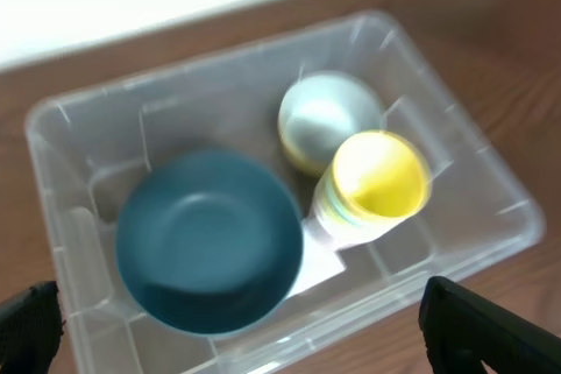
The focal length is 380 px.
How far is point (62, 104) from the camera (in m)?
0.338
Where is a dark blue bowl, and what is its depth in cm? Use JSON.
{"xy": [211, 232], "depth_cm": 39.1}
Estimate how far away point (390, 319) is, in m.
0.405
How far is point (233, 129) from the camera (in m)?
0.487
